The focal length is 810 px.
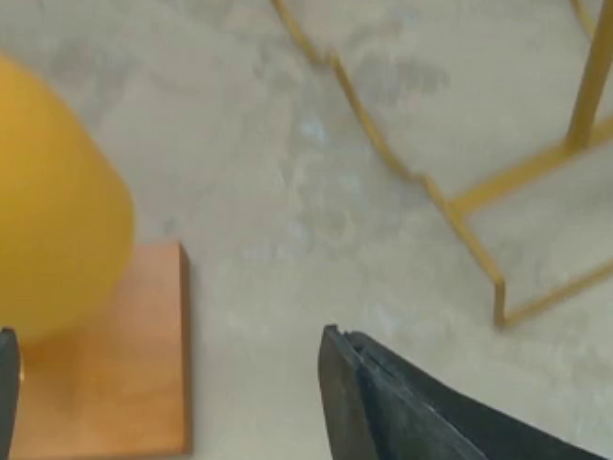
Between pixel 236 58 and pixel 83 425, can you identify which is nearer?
pixel 83 425

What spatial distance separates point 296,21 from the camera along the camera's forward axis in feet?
1.83

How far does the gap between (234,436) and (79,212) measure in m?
0.22

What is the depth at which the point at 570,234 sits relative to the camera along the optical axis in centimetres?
46.2

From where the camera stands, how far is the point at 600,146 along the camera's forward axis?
483 mm

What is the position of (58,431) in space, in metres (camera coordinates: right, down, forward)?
(-0.133, 0.108, 0.426)

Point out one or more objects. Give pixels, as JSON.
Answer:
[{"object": "gold-wire rack", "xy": [113, 365]}]

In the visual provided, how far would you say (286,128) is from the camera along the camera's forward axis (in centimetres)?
51.8

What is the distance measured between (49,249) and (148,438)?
20.7 cm

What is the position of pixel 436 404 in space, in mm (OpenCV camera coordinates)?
(15, 22, 106)

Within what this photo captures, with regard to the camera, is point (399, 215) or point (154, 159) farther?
point (154, 159)

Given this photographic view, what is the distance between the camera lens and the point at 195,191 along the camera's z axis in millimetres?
506

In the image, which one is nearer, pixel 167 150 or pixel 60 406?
pixel 60 406

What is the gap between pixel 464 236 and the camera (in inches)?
16.55

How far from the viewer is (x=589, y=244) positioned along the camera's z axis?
0.46 m

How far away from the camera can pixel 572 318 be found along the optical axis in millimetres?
441

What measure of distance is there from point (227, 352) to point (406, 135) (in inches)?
6.70

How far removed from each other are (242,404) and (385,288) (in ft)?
0.33
